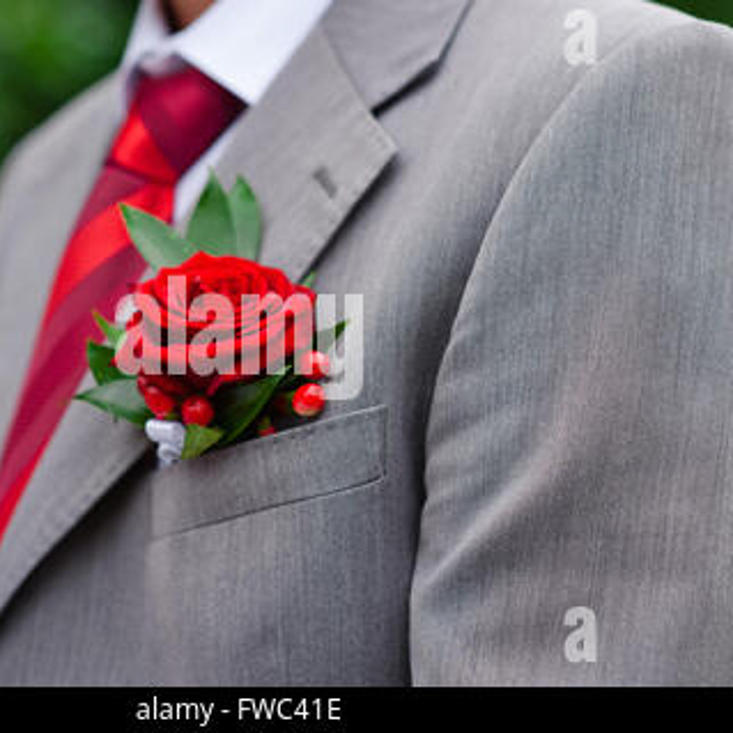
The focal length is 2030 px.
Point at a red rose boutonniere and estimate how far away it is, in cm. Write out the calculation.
Position in the image: (210, 334)
Endpoints: (196, 456), (240, 180)
Span in the image = √((240 − 196)² + (456 − 180)²) = 279 px
Physical span ≈ 10.9 cm
Distance = focal length × physical span ÷ span in the image = 2030 × 10.9 ÷ 279 = 79.3 cm
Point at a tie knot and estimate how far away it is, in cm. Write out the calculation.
Position in the image: (173, 122)
Endpoints: (120, 164), (219, 86)
Span in the image = √((219 − 120)² + (164 − 86)²) = 126 px
Physical span ≈ 5.7 cm
Distance = focal length × physical span ÷ span in the image = 2030 × 5.7 ÷ 126 = 91.8 cm
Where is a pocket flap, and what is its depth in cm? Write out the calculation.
Position in the image: (269, 472)
Endpoints: (152, 508), (384, 435)
Span in the image = √((384 − 152)² + (508 − 435)²) = 243 px
Physical span ≈ 9.5 cm
Distance = focal length × physical span ÷ span in the image = 2030 × 9.5 ÷ 243 = 79.4 cm
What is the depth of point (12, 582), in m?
0.869
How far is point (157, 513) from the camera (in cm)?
82.2
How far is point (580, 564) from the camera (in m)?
0.728
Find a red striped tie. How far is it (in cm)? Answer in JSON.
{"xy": [93, 286], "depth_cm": 92.1}
